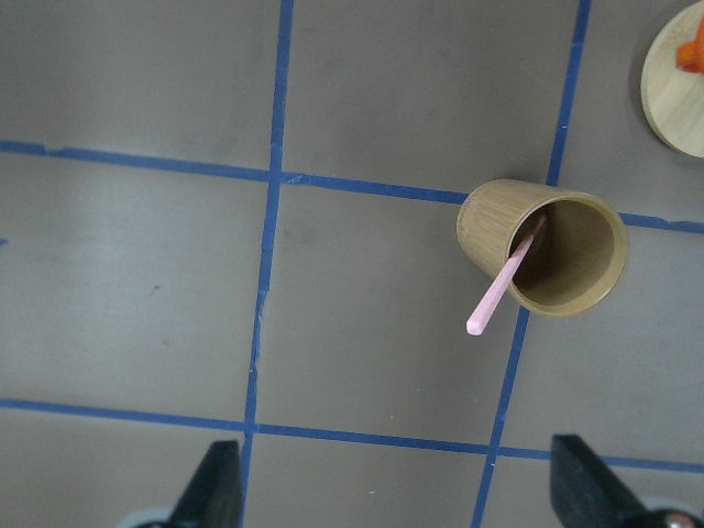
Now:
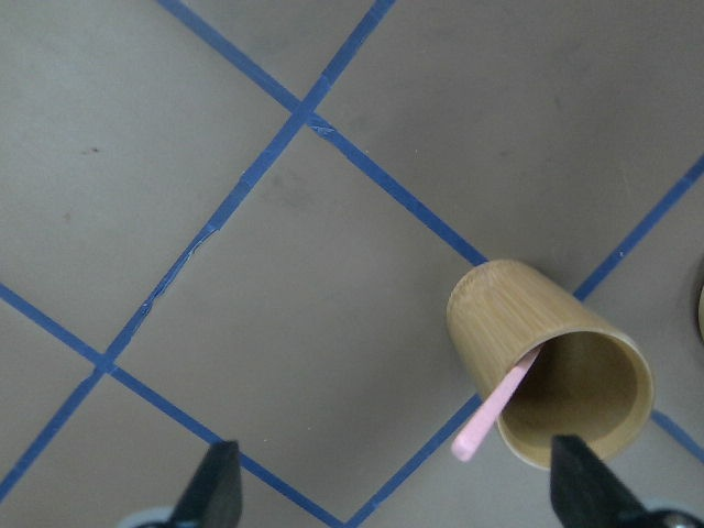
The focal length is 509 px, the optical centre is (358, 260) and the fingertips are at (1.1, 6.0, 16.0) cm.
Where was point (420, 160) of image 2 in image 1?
[374, 156]
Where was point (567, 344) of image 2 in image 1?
[557, 217]
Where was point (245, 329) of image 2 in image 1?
[328, 347]
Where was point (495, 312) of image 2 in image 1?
[483, 230]
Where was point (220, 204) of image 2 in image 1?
[258, 272]
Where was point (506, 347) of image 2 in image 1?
[498, 249]
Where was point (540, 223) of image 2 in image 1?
[489, 144]
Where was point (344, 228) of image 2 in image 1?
[352, 236]
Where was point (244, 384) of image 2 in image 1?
[351, 385]
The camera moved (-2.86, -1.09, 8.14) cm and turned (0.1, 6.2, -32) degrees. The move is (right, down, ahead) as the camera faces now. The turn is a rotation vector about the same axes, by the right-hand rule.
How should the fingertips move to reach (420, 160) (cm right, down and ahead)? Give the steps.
In image 1: (374, 156)
Lens distortion: small
Without the rotation = (374, 156) rotated by (-0.1, -6.2, 32) degrees = (374, 166)
Disparity in x = 374 - 420 = -46 px
Pixels from centre = 374 - 358 = 16 px
Depth = (focal length · move right - pixels from centre · move ahead) / disparity = (509 · (-2.86) - 16 · 8.14) / (-46) = (-1455.74 - 130.24) / (-46) = -1585.98 / (-46) = 34.5 cm
Right of the camera = (x - centre x) · depth / focal length = (420 - 358) · 34.5 / 509 = 4.2 cm
Down from the camera = (y - centre y) · depth / focal length = (160 - 260) · 34.5 / 509 = -6.8 cm
From the fingertips = (right, down, depth) - fingertips = (4.2, -6.8, 34.5) - (1.1, 6.0, 16.0) = (3.1, -12.8, 18.5) cm
Between the fingers? no
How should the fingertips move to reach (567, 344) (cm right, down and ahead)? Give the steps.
In image 1: (557, 217)
Lens distortion: small
Without the rotation = (557, 217) rotated by (-0.1, -6.2, 32) degrees = (491, 313)
Disparity in x = 491 - 567 = -76 px
Pixels from centre = 491 - 358 = 133 px
Depth = (focal length · move right - pixels from centre · move ahead) / disparity = (509 · (-2.86) - 133 · 8.14) / (-76) = (-1455.74 - 1082.62) / (-76) = -2538.36 / (-76) = 33.4 cm
Right of the camera = (x - centre x) · depth / focal length = (567 - 358) · 33.4 / 509 = 13.7 cm
Down from the camera = (y - centre y) · depth / focal length = (344 - 260) · 33.4 / 509 = 5.5 cm
From the fingertips = (right, down, depth) - fingertips = (13.7, 5.5, 33.4) - (1.1, 6.0, 16.0) = (12.6, -0.5, 17.4) cm
Between the fingers? no
